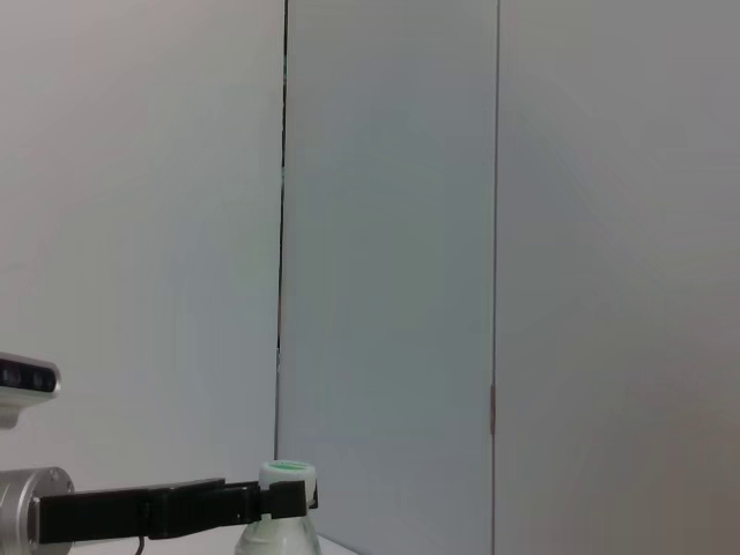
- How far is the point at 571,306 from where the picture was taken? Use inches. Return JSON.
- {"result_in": 23.3}
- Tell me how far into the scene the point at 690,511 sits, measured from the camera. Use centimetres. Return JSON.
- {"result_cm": 50.1}
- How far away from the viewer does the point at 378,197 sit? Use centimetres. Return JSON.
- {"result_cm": 82.6}
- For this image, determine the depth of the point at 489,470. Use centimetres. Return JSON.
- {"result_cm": 65.7}
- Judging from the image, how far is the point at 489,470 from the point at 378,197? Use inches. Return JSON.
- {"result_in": 13.4}
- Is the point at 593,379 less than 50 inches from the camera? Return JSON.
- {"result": true}
